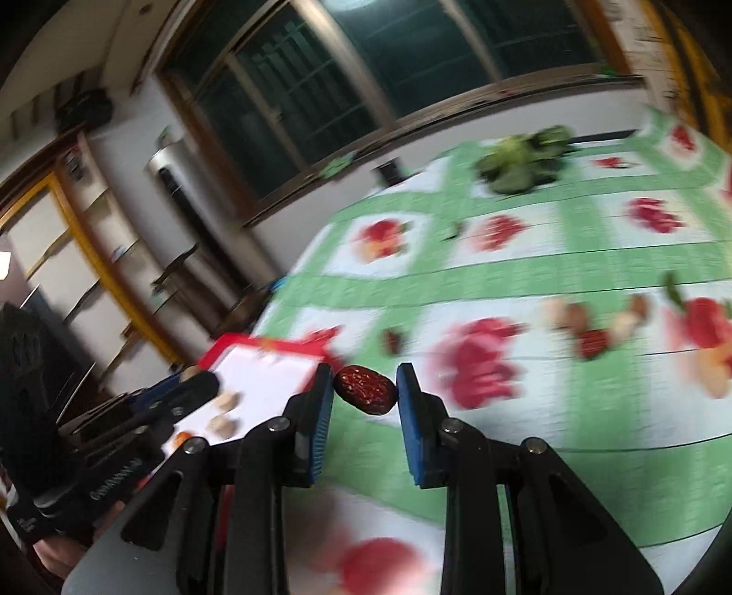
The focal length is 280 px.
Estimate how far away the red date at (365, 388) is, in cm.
11.9
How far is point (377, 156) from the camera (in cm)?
130.6
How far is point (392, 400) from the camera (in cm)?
10.8
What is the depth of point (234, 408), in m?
0.292
